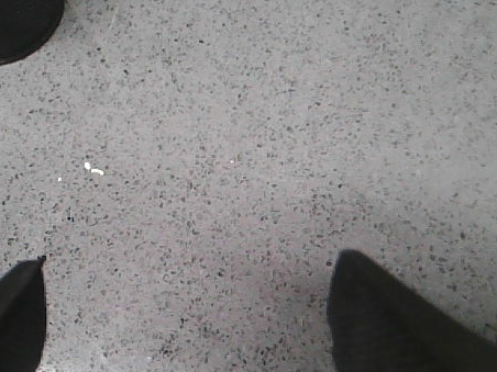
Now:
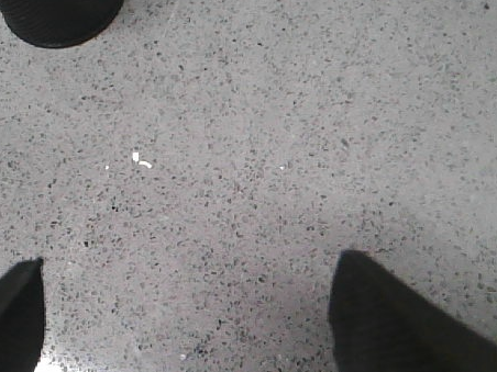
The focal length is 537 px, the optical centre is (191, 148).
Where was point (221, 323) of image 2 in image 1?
[184, 321]
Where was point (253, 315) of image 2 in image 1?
[214, 310]
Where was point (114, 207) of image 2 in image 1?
[70, 218]
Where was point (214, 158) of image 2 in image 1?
[165, 158]
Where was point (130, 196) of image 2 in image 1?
[85, 205]
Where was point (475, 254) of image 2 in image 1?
[425, 226]
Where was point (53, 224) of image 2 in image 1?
[10, 241]
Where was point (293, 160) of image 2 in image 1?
[242, 153]
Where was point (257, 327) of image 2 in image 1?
[220, 321]
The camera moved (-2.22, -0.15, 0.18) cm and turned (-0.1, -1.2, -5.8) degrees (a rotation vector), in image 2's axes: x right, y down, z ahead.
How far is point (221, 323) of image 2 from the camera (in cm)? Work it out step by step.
In image 1: (184, 321)
Lens distortion: small
Without the rotation = (184, 321) rotated by (0.1, 1.2, 5.8) degrees = (178, 319)
Shift in x = 178 - 221 = -43 px
Pixels from centre = 178 - 191 = -13 px
Depth = (focal length * move right - pixels from centre * move ahead) / shift = (537 * (-2.22) - (-13) * 0.18) / (-43) = (-1192.14 - (-2.34)) / (-43) = -1189.8 / (-43) = 27.7 cm
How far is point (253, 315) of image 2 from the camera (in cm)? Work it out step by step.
In image 1: (214, 310)
Lens distortion: small
Without the rotation = (214, 310) rotated by (0.1, 1.2, 5.8) degrees = (209, 311)
Shift in x = 209 - 253 = -44 px
Pixels from centre = 209 - 191 = 18 px
Depth = (focal length * move right - pixels from centre * move ahead) / shift = (537 * (-2.22) - 18 * 0.18) / (-44) = (-1192.14 - 3.24) / (-44) = -1195.38 / (-44) = 27.2 cm
